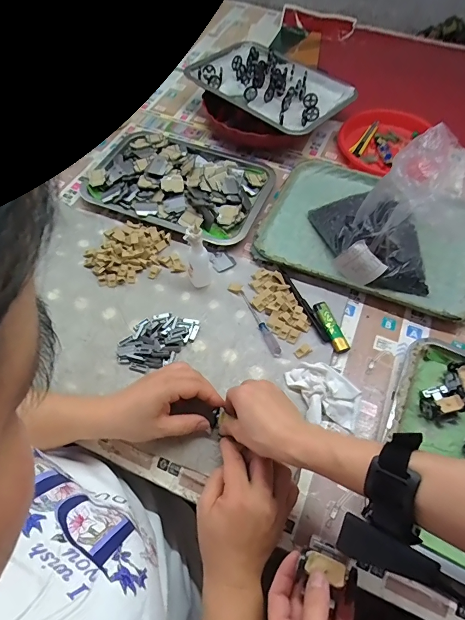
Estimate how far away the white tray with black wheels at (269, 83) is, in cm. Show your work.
Opposite edges: (184, 71), (356, 98)
Physical size ≈ 35.4 cm
Size in the image = √((356 − 184)² + (98 − 71)²) = 174 px
Focal length ≈ 380 px
Distance from the camera = focal length × physical size / size in the image = 380 × 35.4 / 174 = 77.3 cm
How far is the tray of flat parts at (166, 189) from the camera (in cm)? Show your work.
Opposite edges: (102, 159), (260, 211)
Physical size ≈ 30.0 cm
Size in the image = √((260 − 102)² + (211 − 159)²) = 166 px
Distance from the camera = focal length × physical size / size in the image = 380 × 30.0 / 166 = 68.7 cm
